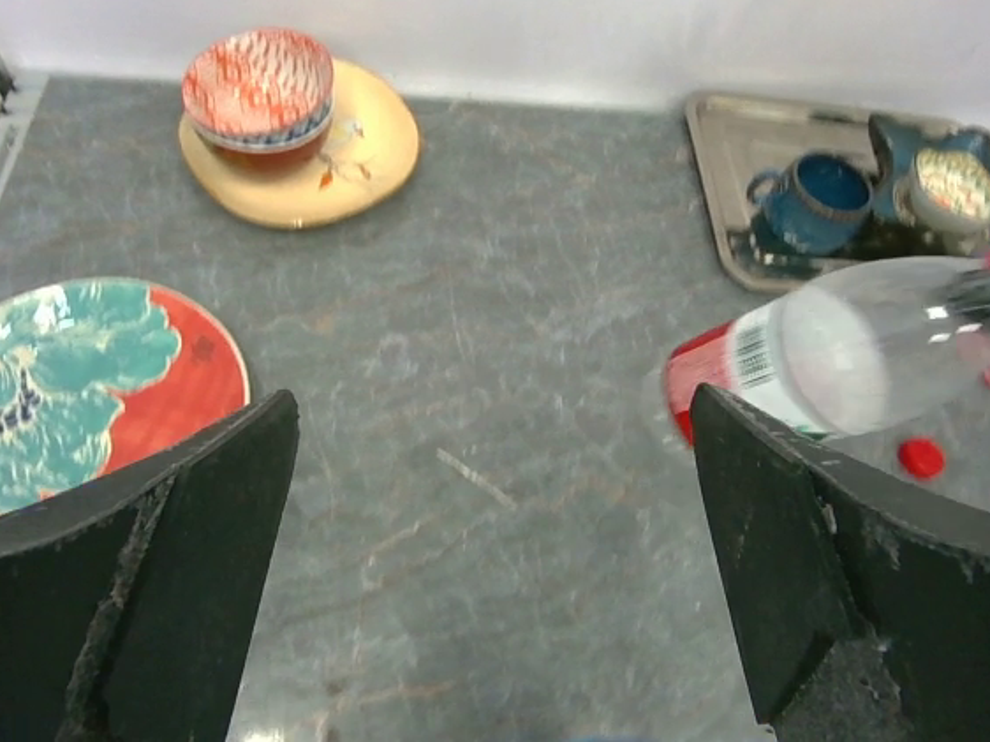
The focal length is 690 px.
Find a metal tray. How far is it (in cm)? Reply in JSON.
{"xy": [744, 134], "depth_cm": 72.5}
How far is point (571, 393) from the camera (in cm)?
53.2
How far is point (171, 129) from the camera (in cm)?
61.5
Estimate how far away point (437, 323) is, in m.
0.547
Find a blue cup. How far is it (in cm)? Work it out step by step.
Pixel: (814, 205)
Edges: (772, 230), (858, 169)
Size in pixels = √((858 − 772)² + (230 − 169)²) = 105 px
Actual size ≈ 9.5 cm
Depth = focal length × actual size / size in pixels = 690 × 9.5 / 105 = 62.4 cm
